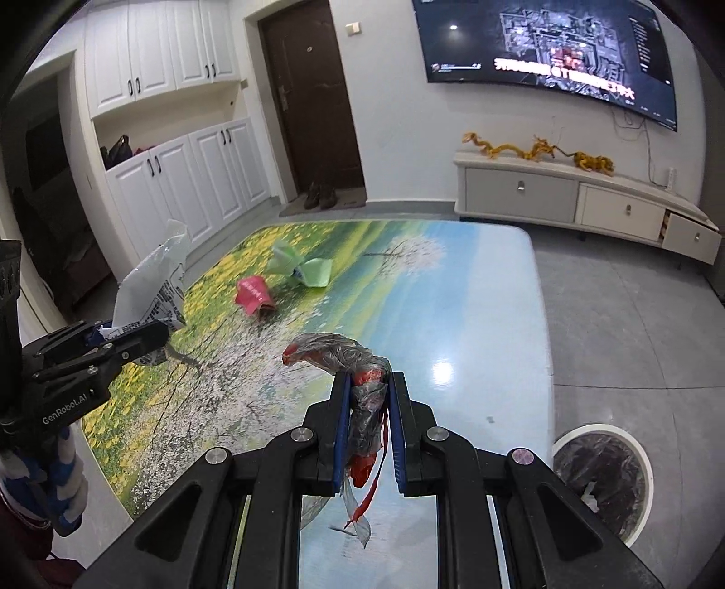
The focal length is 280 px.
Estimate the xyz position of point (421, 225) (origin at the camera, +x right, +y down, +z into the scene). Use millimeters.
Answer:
(93, -146, 471)

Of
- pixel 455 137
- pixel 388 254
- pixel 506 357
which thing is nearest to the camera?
pixel 506 357

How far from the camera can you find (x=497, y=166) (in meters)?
1.065

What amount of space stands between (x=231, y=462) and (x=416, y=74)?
1.687 meters

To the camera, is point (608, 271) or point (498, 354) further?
point (608, 271)

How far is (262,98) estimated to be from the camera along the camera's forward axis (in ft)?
5.929

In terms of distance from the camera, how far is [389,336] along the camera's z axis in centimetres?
28.6

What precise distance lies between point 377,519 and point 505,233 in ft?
1.416

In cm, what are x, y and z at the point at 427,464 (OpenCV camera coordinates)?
(1.6, 4.2, 6.7)

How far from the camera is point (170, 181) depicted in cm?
140.0

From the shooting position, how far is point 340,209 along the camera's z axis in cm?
197.8

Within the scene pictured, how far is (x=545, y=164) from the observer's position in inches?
40.60

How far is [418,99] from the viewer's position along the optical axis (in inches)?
47.28

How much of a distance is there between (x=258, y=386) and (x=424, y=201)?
161.6cm

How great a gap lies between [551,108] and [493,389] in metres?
1.576

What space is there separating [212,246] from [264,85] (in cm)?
153.7

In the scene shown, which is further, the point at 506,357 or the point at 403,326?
the point at 403,326

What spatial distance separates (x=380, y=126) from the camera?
4.560 feet

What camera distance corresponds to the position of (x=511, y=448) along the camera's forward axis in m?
0.172

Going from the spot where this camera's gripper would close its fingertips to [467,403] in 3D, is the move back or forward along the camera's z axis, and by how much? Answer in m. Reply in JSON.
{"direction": "forward", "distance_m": 0.082}

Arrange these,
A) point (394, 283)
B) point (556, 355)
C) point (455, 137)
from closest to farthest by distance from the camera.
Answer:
1. point (394, 283)
2. point (556, 355)
3. point (455, 137)

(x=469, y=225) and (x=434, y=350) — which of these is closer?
(x=434, y=350)

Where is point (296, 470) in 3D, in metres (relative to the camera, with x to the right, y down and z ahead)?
(-0.019, 0.043, 0.063)

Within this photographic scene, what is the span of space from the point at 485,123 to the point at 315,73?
61.44 inches

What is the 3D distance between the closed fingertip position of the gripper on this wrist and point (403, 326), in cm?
16.9

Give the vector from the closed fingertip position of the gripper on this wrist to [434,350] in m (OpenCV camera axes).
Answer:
(0.062, 0.003, 0.133)

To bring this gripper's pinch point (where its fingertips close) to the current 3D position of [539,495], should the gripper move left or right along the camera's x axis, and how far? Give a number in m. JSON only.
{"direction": "right", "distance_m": 0.041}
